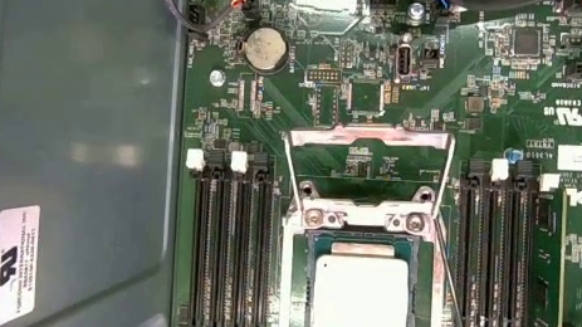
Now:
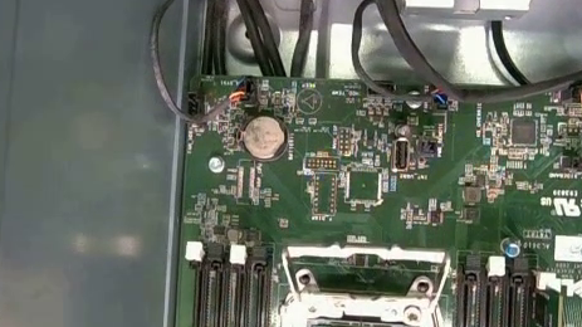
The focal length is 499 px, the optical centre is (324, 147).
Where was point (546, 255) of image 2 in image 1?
[549, 165]
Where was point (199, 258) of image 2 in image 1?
[200, 167]
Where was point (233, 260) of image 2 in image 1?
[234, 168]
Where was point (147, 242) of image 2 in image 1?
[148, 145]
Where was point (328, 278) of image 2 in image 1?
[330, 189]
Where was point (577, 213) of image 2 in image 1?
[580, 122]
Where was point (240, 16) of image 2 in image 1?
out of view
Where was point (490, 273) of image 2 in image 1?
[494, 177]
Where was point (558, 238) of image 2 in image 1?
[561, 147]
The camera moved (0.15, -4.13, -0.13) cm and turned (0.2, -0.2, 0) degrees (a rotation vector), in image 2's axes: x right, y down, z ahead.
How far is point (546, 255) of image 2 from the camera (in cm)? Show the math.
In image 1: (549, 165)
Lens distortion: small
Corrected for the turn = (549, 165) rotated by (-0.2, 0.2, 0) degrees = (551, 167)
Parallax in y = 167 - 255 = -88 px
Pixels from centre = 167 - 147 = 20 px
Depth = (focal length * move down - pixels from centre * move ahead) / parallax = (499 * (-4.13) - 20 * (-0.13)) / (-88) = (-2060.87 - (-2.6)) / (-88) = -2058.27 / (-88) = 23.4 cm
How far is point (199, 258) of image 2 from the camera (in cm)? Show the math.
In image 1: (200, 167)
Lens distortion: small
Corrected for the turn = (200, 167) rotated by (-0.2, 0.2, 0) degrees = (202, 169)
Parallax in y = 169 - 258 = -89 px
Pixels from centre = 169 - 147 = 22 px
Depth = (focal length * move down - pixels from centre * move ahead) / parallax = (499 * (-4.13) - 22 * (-0.13)) / (-89) = (-2060.87 - (-2.86)) / (-89) = -2058.01 / (-89) = 23.1 cm
